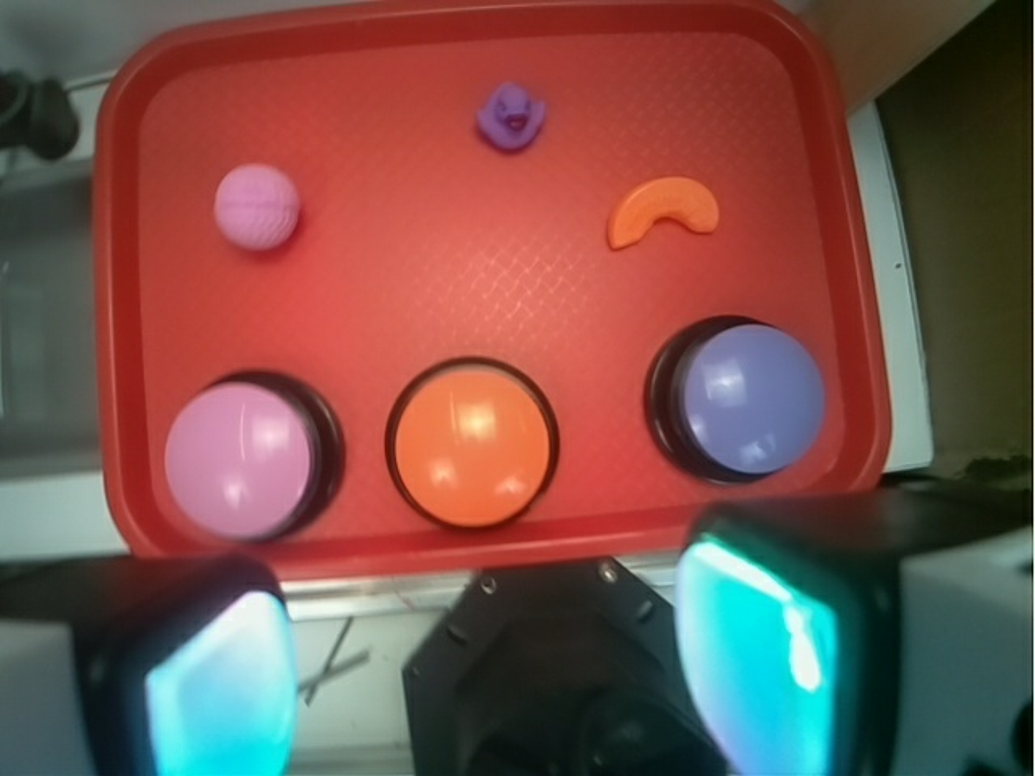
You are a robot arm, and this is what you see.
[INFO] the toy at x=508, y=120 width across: 0.030 metres
